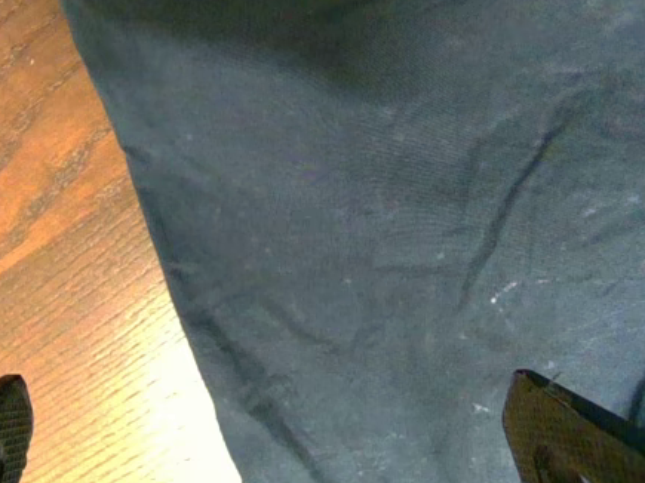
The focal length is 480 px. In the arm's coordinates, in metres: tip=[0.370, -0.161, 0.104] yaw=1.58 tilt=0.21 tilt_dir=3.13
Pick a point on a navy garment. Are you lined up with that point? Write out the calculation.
Navy garment: pixel (435, 144)
Going straight down, the gripper lands at: (264, 263)
Error right in the picture ≈ 0.060 m
Error up in the picture ≈ 0.050 m
Picture right, in the arm's axes = (cos(yaw), sin(yaw)) = (cos(1.58), sin(1.58)) = (-0.009, 1.000)
Picture up, in the arm's axes = (-sin(yaw), cos(yaw)) = (-1.000, -0.009)
Move = error right * picture right + error up * picture up = 0.060 * (-0.009, 1.000) + 0.050 * (-1.000, -0.009) = (-0.051, 0.060) m
Goal = tip + move = (0.370, -0.161) + (-0.051, 0.060) = (0.319, -0.101) m
Length of the move = sqrt((-0.051)^2 + 0.060^2) = 0.079 m
Lined up (within 0.02 m)? 0.079 >= 0.02, so no
